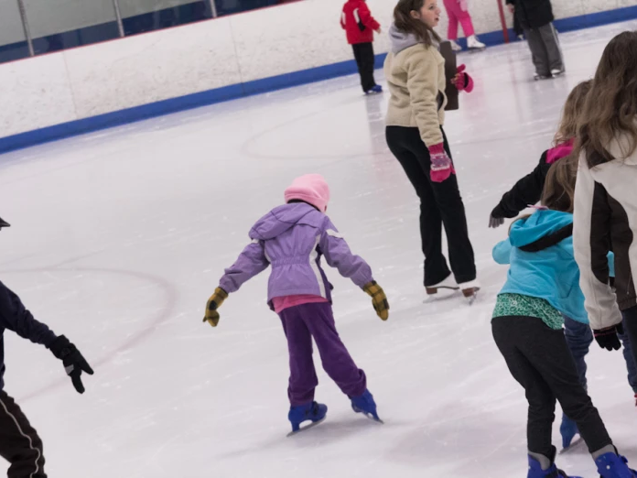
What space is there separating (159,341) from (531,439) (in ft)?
14.4

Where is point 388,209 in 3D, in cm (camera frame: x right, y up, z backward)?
(43, 18, -1273)

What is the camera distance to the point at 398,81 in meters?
8.85

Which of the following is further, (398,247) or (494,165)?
(494,165)

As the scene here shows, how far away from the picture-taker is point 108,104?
29085mm

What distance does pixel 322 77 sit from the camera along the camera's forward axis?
3095cm

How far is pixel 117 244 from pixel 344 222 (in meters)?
2.20

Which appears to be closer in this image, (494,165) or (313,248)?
(313,248)

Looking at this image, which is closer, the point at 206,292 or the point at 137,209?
the point at 206,292

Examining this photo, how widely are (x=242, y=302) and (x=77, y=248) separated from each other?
420cm

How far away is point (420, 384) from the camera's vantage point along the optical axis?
734cm

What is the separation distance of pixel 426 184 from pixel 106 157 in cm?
1394

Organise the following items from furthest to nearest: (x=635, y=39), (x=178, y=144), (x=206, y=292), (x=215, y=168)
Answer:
(x=178, y=144) > (x=215, y=168) > (x=206, y=292) > (x=635, y=39)

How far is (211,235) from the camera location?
1322 centimetres

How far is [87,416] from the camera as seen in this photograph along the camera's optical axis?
800 cm

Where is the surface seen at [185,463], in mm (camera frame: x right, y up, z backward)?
(-439, -741, -6807)

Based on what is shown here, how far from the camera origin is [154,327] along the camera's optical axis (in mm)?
10006

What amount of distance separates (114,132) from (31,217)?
33.1ft

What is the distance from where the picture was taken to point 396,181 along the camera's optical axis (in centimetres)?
1427

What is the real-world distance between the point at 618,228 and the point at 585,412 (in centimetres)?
98

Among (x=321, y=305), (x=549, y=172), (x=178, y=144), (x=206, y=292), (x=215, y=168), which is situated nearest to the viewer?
(x=549, y=172)

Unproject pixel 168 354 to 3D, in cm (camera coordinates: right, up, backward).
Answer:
(-66, -51, -910)

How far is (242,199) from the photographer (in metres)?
15.1
